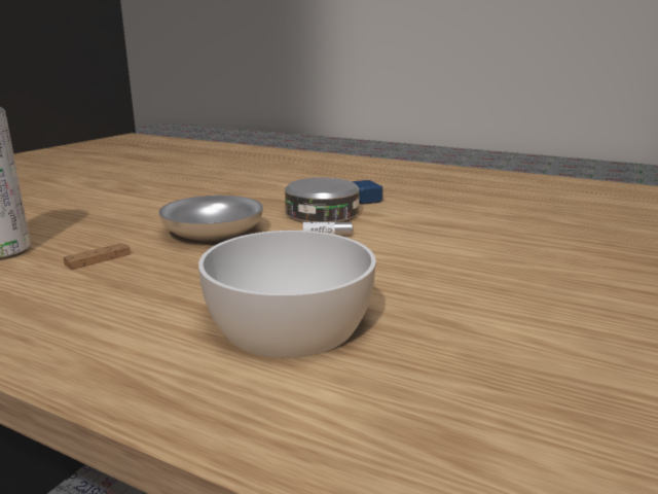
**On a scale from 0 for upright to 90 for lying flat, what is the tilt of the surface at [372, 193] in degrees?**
2

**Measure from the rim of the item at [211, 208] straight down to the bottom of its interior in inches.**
0.9

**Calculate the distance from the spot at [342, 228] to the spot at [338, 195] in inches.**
2.0

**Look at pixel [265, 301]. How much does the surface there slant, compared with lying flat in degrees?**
90

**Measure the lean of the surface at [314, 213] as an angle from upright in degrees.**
0

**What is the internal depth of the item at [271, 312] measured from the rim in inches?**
1.9

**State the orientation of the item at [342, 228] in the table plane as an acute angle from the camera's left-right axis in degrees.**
3

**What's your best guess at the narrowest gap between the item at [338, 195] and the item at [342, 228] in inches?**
1.0

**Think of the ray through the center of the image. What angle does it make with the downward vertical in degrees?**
70

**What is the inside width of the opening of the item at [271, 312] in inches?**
4.4

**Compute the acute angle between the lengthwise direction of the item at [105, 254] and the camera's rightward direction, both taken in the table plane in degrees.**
44

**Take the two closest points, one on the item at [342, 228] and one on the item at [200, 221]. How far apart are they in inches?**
1.7

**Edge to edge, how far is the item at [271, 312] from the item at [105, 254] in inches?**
5.9

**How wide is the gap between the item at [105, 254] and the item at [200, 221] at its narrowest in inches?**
1.6

